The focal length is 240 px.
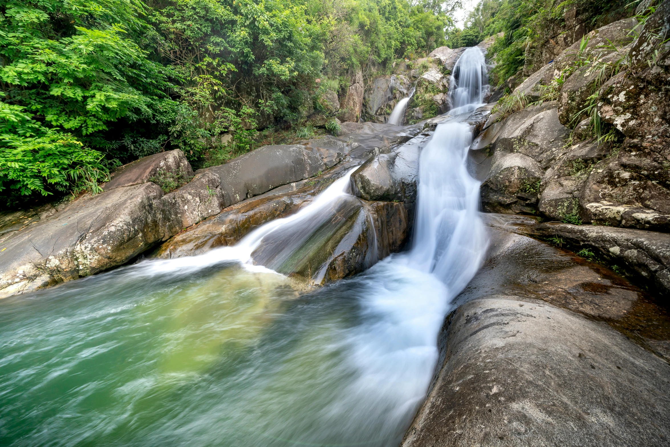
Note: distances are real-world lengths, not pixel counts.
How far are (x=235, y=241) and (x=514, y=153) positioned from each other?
681 cm

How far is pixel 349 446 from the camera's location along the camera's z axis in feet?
7.20

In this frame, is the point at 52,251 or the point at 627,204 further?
the point at 52,251

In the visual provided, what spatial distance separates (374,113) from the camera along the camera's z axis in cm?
1786

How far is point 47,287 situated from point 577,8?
13.3 meters

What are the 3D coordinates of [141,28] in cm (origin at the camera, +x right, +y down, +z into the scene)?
(-620, -624, 770)

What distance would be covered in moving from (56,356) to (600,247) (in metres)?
7.25

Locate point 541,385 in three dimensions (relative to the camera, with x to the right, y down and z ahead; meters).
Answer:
(1.28, 1.00, 1.49)

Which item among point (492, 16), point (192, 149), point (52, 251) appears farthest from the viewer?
point (492, 16)

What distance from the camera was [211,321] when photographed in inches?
152

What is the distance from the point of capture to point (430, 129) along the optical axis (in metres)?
9.46

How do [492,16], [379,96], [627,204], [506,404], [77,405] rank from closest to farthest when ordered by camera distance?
[506,404]
[77,405]
[627,204]
[379,96]
[492,16]

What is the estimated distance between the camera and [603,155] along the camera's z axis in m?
3.63

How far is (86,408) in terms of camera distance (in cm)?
259

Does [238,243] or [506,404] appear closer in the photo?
[506,404]

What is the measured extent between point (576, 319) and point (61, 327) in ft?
22.5

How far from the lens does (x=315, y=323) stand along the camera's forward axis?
12.7 ft

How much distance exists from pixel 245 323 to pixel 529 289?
3930mm

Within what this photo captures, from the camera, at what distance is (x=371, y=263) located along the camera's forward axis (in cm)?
526

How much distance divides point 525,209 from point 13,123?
10.2 metres

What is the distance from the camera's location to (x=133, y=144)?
24.1ft

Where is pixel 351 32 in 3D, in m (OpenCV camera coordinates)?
(1.07, -11.99, 15.12)

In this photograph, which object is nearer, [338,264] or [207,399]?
[207,399]
